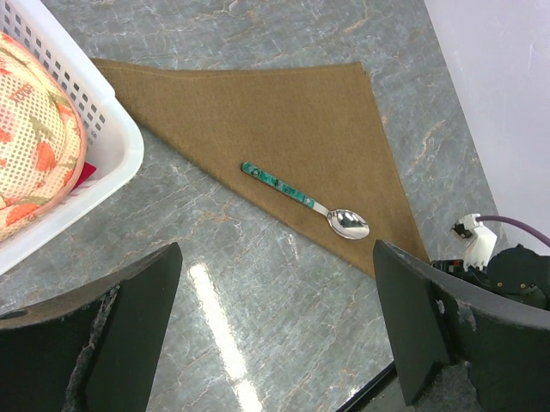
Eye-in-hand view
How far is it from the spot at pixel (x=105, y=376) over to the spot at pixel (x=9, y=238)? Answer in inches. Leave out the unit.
9.0
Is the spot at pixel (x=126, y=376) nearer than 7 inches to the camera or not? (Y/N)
Y
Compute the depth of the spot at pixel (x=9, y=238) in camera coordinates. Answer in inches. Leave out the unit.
9.8
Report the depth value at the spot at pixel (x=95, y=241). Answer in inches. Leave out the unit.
13.4
